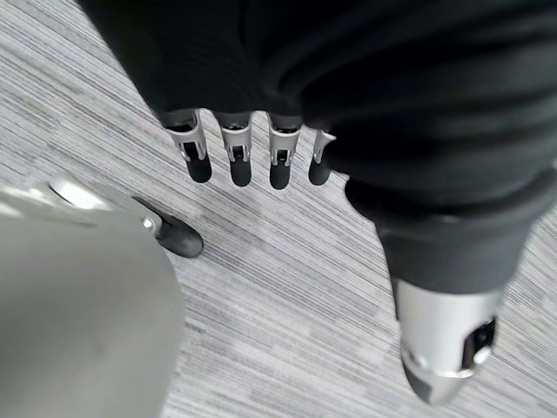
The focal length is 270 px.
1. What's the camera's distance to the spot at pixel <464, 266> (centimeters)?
~6.9 cm
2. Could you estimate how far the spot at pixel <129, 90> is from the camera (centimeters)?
~54.6 cm
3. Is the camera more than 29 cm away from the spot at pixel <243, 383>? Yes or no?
Yes
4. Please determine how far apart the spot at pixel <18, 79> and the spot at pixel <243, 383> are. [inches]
~31.2 in
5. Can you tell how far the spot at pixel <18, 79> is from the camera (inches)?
~19.8 in
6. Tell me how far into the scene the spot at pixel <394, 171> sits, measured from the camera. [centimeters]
~6.3 cm
